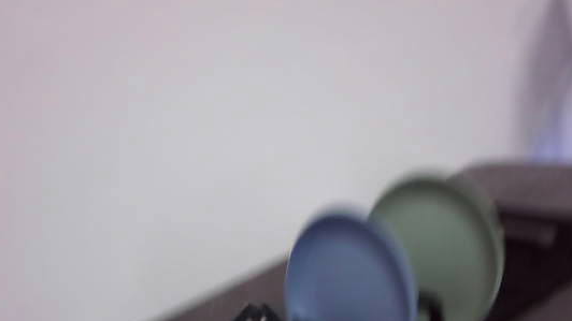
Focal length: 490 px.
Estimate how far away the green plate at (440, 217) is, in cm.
53.1
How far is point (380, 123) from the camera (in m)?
0.969
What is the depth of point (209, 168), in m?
0.803
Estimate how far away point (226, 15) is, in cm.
76.6
